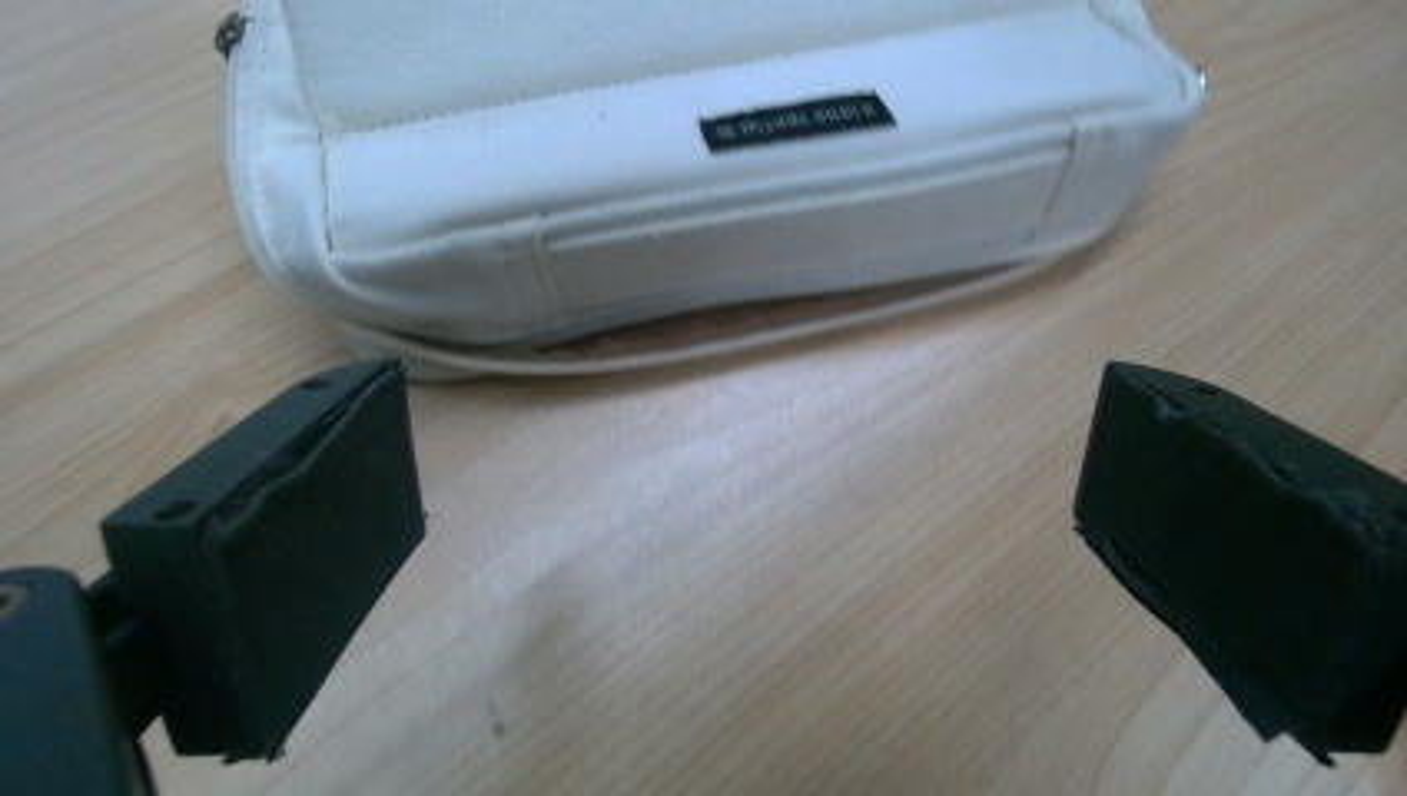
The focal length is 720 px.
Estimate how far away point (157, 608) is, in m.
0.060
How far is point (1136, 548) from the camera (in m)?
0.086
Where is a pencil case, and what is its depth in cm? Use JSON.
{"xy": [698, 170], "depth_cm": 14.3}
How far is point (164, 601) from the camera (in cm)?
6.0
